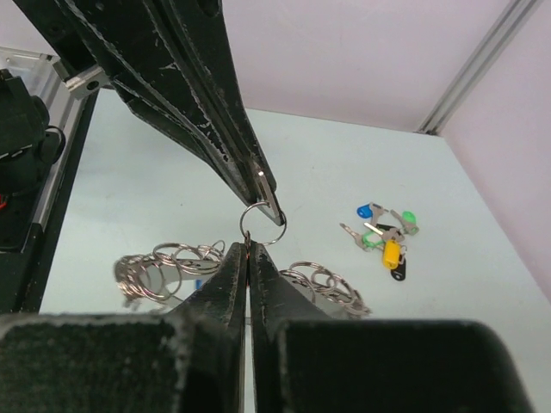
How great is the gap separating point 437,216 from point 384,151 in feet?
0.54

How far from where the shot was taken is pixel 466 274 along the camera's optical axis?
1.900 feet

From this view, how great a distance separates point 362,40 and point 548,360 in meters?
0.58

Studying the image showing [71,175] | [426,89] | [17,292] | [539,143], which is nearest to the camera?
[17,292]

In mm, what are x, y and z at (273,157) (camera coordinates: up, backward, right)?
(82, -627, -5)

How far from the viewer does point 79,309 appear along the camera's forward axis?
1.238ft

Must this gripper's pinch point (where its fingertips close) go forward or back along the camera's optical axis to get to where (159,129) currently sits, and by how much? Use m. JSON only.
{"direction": "forward", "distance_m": 0.022}

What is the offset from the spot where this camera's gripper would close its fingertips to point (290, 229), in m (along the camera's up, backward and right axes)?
(-0.015, -0.387, 0.031)

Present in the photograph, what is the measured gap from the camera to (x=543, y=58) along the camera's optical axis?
0.64 meters

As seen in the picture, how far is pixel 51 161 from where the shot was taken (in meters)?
0.47

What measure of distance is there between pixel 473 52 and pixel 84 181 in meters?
0.75

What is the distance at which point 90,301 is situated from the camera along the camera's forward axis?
0.39m

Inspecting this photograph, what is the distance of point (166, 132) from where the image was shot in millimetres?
171

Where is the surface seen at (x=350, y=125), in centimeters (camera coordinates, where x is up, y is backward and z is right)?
(16.4, -76.0, 15.0)

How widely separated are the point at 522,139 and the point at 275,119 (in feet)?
1.41

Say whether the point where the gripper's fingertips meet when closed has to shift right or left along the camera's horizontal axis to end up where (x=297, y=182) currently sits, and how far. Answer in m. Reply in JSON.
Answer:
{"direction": "right", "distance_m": 0.045}

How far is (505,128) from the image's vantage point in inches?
27.42

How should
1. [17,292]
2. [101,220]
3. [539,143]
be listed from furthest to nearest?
[539,143]
[101,220]
[17,292]

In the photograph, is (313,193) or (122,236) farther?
(313,193)

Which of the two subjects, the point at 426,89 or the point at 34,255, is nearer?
the point at 34,255

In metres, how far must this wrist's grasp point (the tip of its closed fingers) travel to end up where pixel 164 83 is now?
0.07

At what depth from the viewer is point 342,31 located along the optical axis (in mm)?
679

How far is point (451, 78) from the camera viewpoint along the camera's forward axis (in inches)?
31.16

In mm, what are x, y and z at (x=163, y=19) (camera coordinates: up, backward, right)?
(59, -115, -36)

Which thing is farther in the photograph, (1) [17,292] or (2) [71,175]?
(2) [71,175]

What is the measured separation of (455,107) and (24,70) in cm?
83.3

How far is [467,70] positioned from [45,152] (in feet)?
2.55
